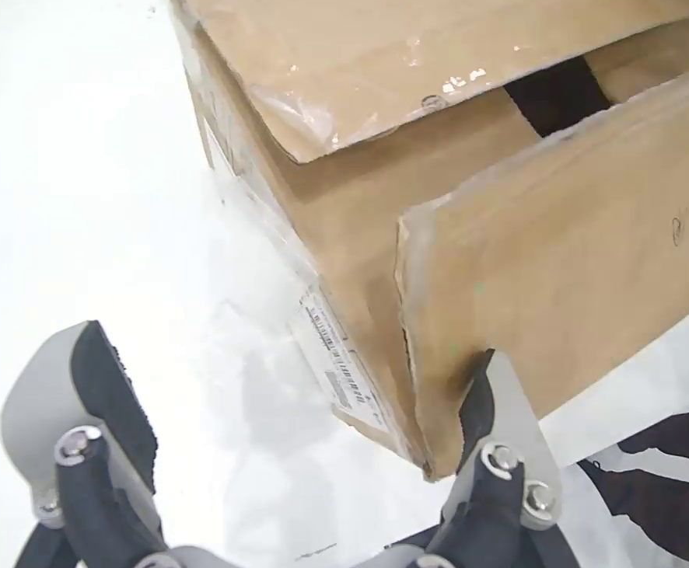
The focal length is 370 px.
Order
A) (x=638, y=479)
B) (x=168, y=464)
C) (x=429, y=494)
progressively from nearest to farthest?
(x=168, y=464) → (x=429, y=494) → (x=638, y=479)

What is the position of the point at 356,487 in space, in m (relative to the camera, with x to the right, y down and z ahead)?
(0.012, 0.170, 0.294)

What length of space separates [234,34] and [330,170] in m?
0.07

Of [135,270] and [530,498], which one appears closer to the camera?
[530,498]

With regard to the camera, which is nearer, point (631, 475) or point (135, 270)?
point (135, 270)

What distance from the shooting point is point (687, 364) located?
1.344ft

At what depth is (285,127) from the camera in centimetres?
14.3

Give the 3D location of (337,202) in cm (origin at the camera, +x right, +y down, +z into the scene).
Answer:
(-0.3, -3.3, 16.0)

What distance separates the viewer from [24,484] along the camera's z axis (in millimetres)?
230

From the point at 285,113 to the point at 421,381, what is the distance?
10.9 cm

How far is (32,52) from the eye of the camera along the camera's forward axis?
0.29 m

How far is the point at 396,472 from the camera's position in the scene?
0.998 ft

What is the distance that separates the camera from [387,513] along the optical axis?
296 mm

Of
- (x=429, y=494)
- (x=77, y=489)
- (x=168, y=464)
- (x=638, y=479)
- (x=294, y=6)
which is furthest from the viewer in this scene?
(x=638, y=479)

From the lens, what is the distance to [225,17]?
0.16 meters

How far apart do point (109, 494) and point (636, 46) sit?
0.30 m

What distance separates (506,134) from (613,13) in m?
0.09

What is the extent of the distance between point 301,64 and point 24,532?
0.36 meters

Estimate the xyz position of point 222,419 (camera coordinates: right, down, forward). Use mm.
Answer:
(-97, 107, 277)

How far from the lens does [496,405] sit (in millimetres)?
101

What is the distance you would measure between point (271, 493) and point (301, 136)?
0.26 metres

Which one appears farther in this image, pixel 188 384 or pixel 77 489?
pixel 188 384

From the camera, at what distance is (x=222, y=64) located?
0.525ft
